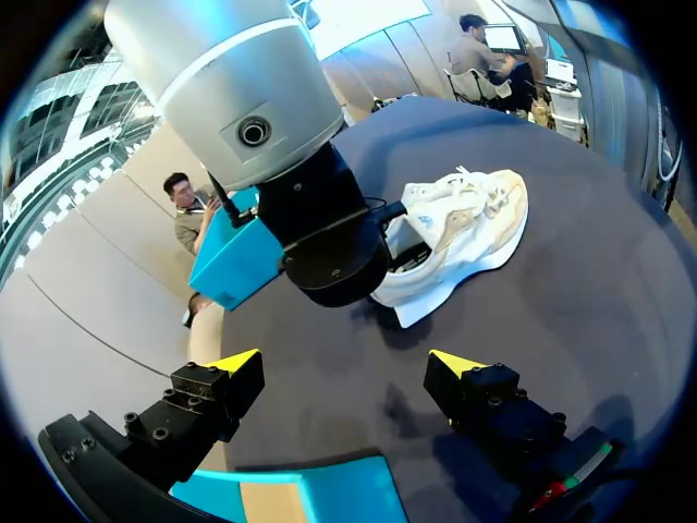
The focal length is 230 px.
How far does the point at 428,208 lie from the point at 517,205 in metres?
0.130

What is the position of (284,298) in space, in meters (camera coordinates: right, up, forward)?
(-0.126, -0.063, 0.460)

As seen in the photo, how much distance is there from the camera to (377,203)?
0.472 metres

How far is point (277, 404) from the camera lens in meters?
0.319

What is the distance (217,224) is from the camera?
699 millimetres

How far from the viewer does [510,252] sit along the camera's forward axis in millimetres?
245

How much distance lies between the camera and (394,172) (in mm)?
508

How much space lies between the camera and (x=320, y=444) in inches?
9.69

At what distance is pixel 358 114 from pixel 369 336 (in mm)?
2317

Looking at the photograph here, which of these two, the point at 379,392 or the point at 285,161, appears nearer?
the point at 285,161

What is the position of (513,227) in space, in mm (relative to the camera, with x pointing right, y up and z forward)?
(211, 51, 232)

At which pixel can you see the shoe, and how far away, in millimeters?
[468, 229], 219 millimeters

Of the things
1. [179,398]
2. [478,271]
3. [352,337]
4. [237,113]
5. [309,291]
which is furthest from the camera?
[352,337]

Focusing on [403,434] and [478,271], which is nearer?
[403,434]

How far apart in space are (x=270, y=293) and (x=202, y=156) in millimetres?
426

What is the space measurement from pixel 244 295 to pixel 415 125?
2.318ft

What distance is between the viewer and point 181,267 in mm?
1831

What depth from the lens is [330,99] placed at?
0.342 feet
